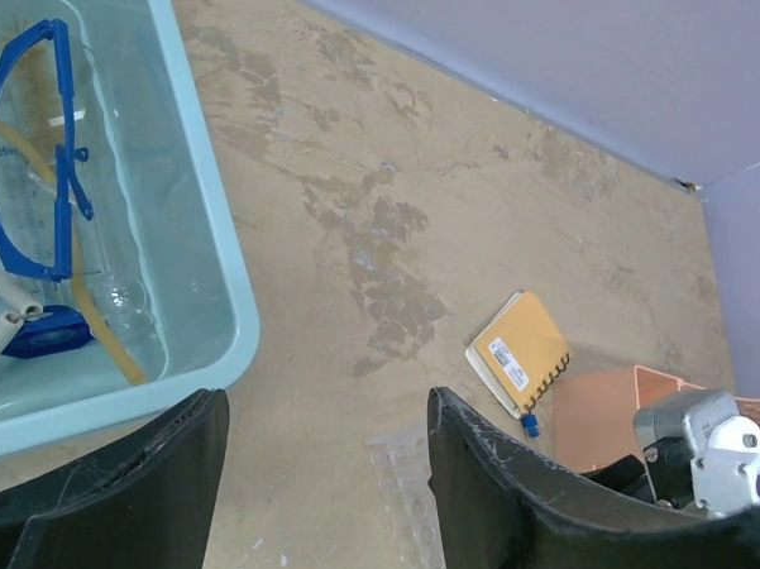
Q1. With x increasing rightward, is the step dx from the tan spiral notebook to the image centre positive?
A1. no

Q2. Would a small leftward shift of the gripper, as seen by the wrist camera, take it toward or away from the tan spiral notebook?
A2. away from

